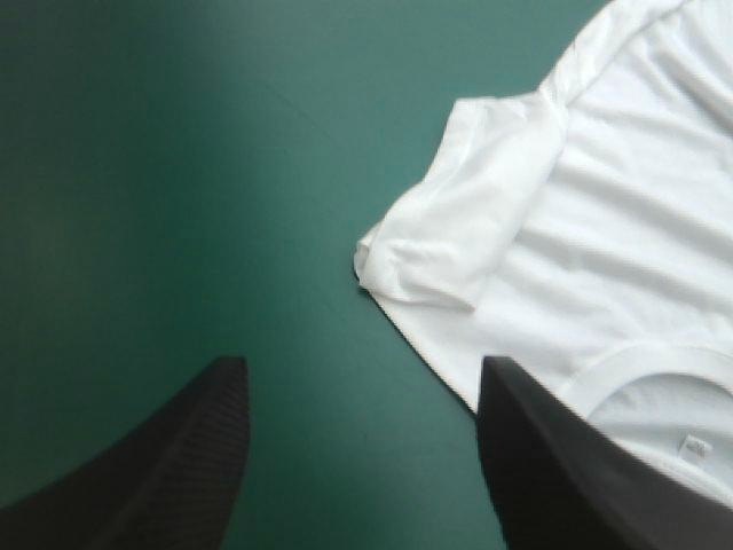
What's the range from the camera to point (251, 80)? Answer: 457 millimetres
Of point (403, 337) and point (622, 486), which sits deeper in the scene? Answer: point (403, 337)
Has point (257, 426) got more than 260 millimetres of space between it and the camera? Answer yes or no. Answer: yes
